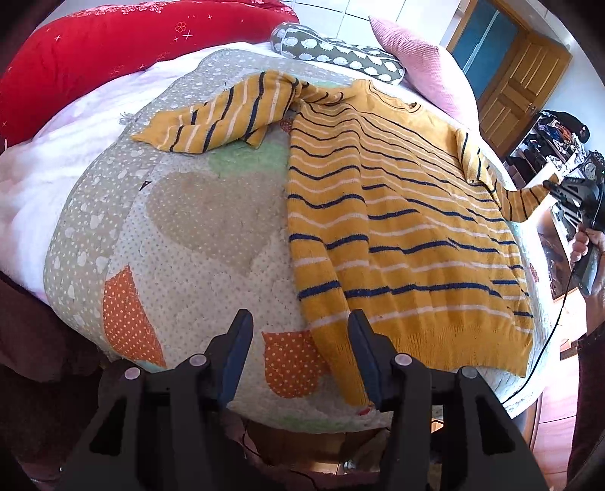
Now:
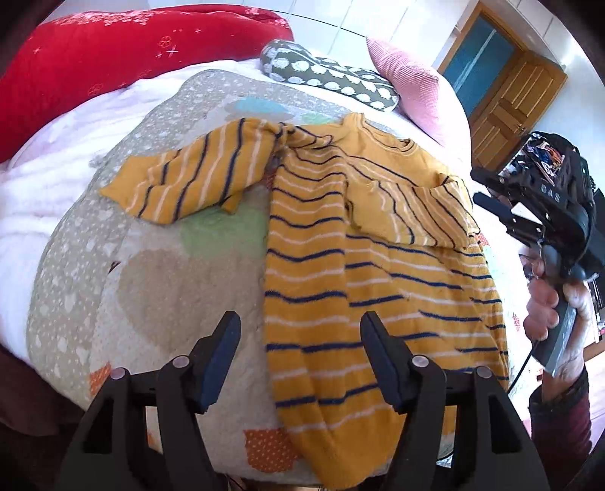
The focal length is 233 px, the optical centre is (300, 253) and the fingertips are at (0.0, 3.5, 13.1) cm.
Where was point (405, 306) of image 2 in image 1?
[421, 218]
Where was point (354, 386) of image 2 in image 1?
[379, 285]
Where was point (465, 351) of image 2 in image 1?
[486, 282]
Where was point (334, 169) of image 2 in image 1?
[346, 117]
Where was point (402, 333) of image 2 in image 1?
[420, 241]
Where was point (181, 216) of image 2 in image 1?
[209, 148]
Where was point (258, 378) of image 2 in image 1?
[281, 273]
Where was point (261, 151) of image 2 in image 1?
[280, 97]
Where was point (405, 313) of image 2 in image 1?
[422, 224]
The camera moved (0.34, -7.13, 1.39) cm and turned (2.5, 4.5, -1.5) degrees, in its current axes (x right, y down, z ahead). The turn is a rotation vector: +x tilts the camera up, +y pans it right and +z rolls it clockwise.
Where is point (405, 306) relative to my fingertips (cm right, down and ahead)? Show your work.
Match in image 1: (421, 218)
Lens distortion: too large to triangulate
Estimated depth ≈ 19.8 cm
Right of the camera ≈ 9.8 cm
Down from the camera ≈ 5.0 cm
From the fingertips = (right, down, depth) − fingertips = (9.8, 5.0, 19.8) − (0.0, 3.5, 13.1) = (9.8, 1.5, 6.7) cm
Between the fingers? no
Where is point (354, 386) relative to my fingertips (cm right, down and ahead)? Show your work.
Match in image 1: (379, 285)
Lens distortion: too large to triangulate
Estimated depth ≈ 15.6 cm
Right of the camera ≈ 4.2 cm
Down from the camera ≈ 10.3 cm
From the fingertips = (right, down, depth) − fingertips = (4.2, 10.3, 15.6) − (0.0, 3.5, 13.1) = (4.2, 6.8, 2.5) cm
Between the fingers? no
